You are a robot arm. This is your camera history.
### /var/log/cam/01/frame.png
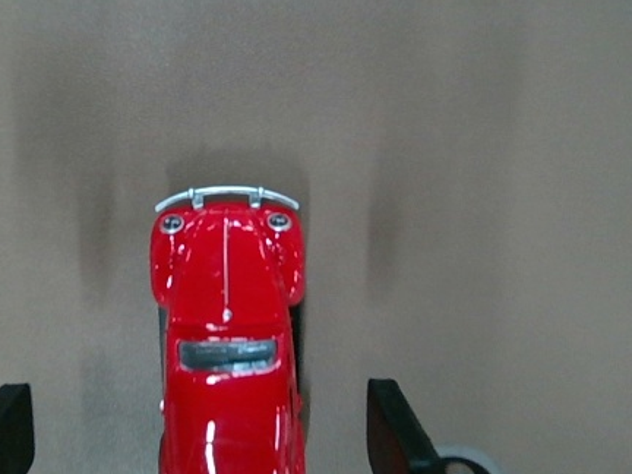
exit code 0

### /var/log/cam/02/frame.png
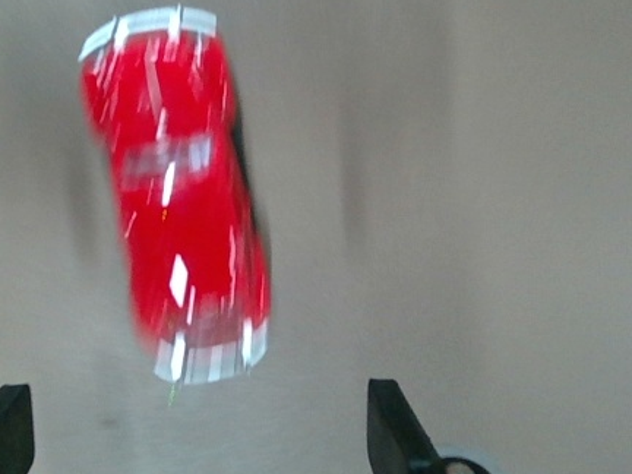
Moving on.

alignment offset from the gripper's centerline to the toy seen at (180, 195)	left: 7 millimetres and up: 56 millimetres
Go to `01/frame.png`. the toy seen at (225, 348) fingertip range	21 millimetres
